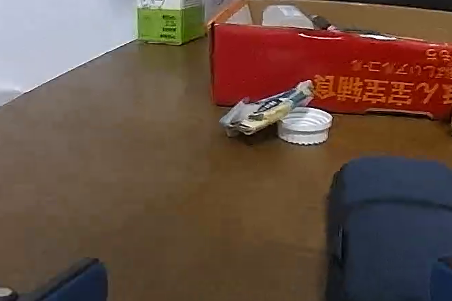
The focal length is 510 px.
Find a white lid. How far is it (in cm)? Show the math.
Pixel: (306, 128)
Endpoints: (279, 124), (330, 129)
Size in the image = √((330 − 279)² + (129 − 124)²) = 51 px
Physical size ≈ 3.7 cm
Distance = focal length × physical size ÷ size in the image = 510 × 3.7 ÷ 51 = 37.0 cm
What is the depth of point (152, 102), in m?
0.446
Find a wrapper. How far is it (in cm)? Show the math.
Pixel: (268, 107)
Endpoints: (223, 126), (312, 96)
Size in the image = √((312 − 223)² + (126 − 96)²) = 94 px
Physical size ≈ 7.0 cm
Distance = focal length × physical size ÷ size in the image = 510 × 7.0 ÷ 94 = 38.0 cm
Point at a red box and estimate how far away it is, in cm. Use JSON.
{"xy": [343, 77], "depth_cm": 41.8}
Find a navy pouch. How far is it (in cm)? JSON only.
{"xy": [401, 233], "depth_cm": 20.2}
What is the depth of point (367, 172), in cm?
26.2
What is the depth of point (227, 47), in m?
0.414
